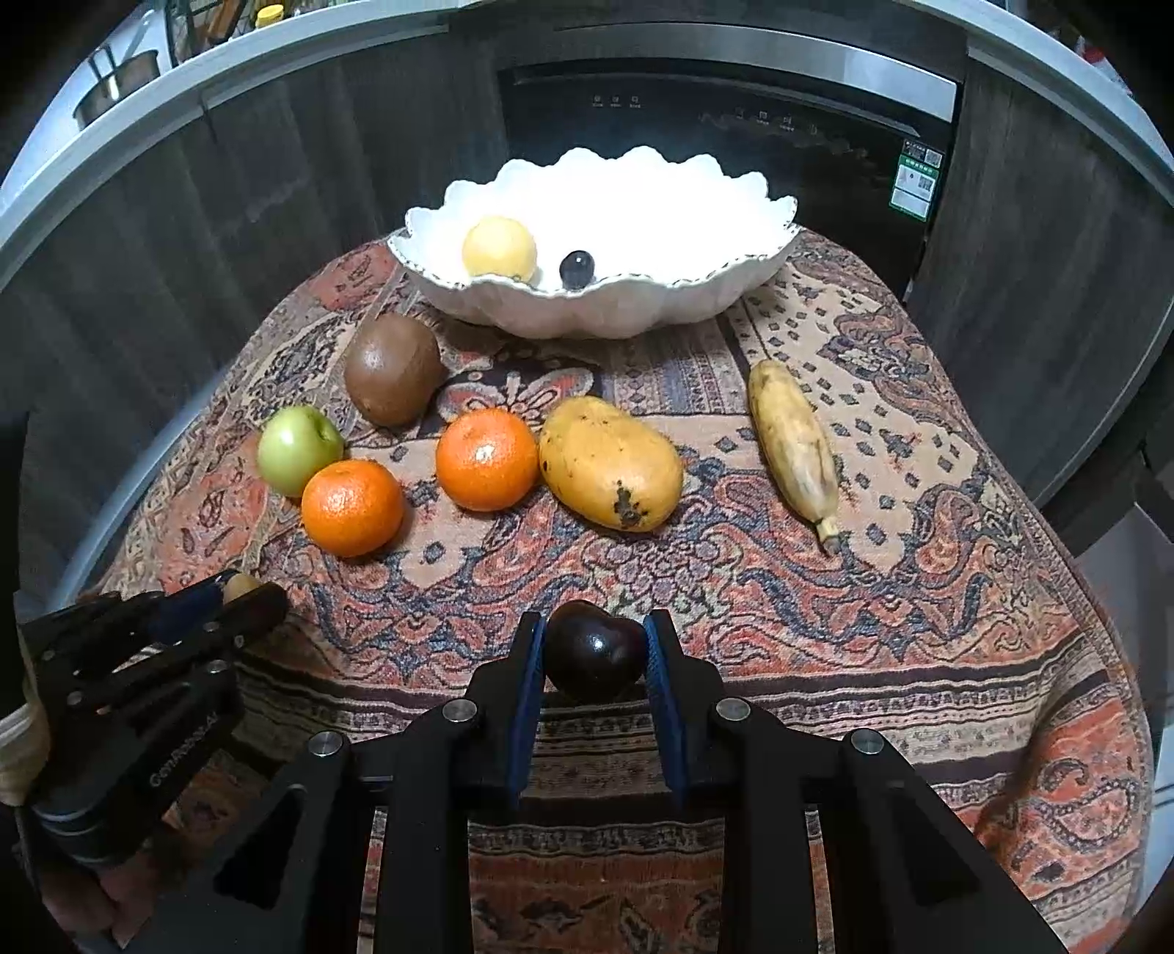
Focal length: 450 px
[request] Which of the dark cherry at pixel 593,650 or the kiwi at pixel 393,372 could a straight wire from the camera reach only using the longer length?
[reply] the kiwi
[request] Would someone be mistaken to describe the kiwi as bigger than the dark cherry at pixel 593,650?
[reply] no
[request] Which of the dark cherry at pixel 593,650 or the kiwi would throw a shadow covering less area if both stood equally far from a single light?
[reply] the dark cherry
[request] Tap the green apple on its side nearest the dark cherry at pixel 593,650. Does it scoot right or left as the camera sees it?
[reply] left
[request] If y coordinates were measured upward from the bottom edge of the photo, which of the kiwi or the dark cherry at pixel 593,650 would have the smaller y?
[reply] the dark cherry
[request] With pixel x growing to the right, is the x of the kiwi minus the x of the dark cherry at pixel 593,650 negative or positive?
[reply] negative
